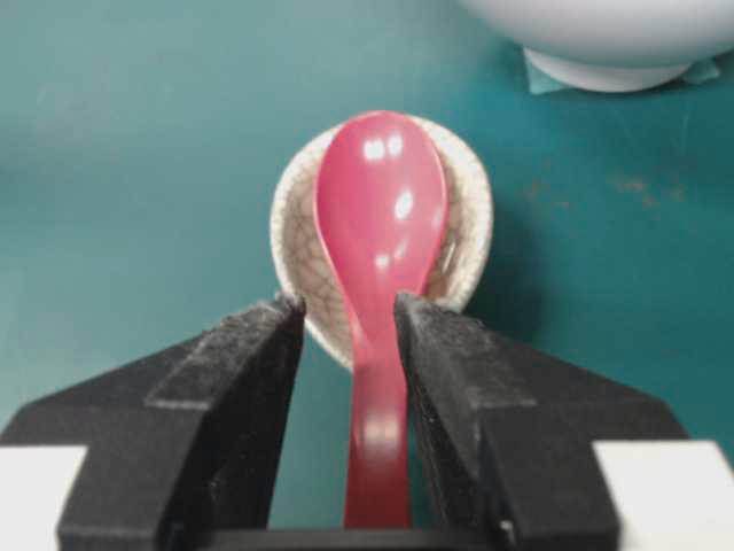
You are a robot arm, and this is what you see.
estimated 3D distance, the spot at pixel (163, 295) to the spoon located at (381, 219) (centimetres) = 7.6
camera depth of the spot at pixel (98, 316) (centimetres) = 23.4
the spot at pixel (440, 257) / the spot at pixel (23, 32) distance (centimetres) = 23.5
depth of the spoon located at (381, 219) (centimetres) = 21.2
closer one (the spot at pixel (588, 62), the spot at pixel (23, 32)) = spot at pixel (588, 62)
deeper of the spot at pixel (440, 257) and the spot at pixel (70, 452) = spot at pixel (440, 257)
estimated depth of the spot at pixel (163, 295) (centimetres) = 23.6
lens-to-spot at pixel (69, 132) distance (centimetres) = 28.8
